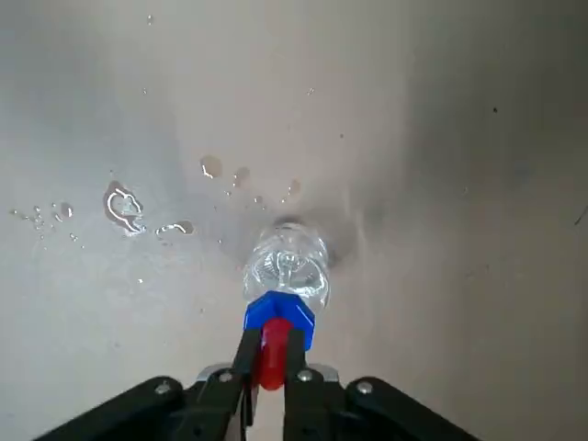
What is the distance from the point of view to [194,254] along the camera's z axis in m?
0.284

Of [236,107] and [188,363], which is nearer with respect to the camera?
[236,107]

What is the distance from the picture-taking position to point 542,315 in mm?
273

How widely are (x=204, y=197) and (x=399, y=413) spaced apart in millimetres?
215

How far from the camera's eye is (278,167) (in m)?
0.259

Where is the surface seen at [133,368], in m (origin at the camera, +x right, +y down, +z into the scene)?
(-0.146, 0.133, 0.319)

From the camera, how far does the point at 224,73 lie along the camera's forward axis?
9.63 inches

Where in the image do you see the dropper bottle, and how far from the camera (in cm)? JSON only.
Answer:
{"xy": [287, 266], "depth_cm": 21.5}

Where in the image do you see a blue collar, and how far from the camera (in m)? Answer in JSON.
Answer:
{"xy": [277, 315], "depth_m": 0.170}

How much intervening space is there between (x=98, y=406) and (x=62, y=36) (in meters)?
0.260

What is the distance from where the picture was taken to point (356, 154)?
25.2 centimetres

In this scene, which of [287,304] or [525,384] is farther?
[525,384]

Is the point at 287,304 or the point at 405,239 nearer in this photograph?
the point at 287,304

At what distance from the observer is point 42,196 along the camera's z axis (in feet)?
0.922

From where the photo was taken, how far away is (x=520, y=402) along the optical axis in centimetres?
29.6

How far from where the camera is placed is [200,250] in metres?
0.282

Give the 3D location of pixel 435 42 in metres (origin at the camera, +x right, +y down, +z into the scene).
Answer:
(0.091, -0.116, 0.229)

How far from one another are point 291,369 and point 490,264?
21.2 cm

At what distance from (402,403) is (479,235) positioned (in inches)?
7.92
